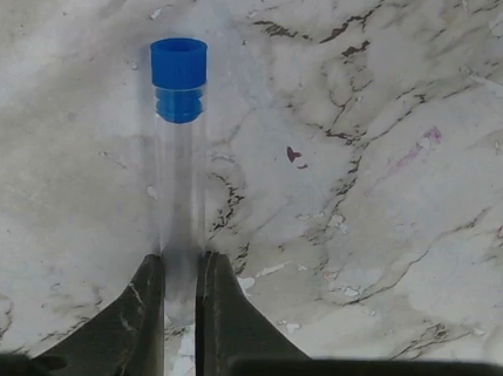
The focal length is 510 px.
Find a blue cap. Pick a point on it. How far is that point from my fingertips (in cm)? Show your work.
Where the fingertips would meet: at (188, 265), depth ≈ 14.9 cm
Blue cap: at (178, 52), depth ≈ 11.2 cm
Ahead = object depth - fingertip depth = 11.2 - 14.9 = -3.7 cm
Right of the fingertips ≈ 0.0 cm
Down from the fingertips ≈ -5.2 cm
Total distance = √(ahead² + right² + down²) = √((-3.7)² + 0.0² + (-5.2)²) = 6.4 cm
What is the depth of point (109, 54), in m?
0.12
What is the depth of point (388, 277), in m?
0.17
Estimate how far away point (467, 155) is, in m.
0.14
